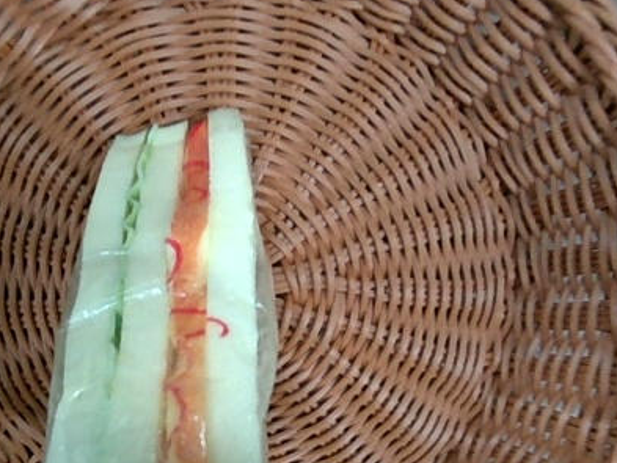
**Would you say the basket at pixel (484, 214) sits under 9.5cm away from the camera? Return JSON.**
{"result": false}

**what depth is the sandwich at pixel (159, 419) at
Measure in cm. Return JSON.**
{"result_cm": 13.2}

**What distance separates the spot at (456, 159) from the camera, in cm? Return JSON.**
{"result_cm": 23.6}

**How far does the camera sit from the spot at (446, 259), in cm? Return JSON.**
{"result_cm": 23.4}

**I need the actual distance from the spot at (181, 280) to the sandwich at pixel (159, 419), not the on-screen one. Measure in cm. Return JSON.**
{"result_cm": 3.9}

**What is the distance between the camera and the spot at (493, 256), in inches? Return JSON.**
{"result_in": 9.4}

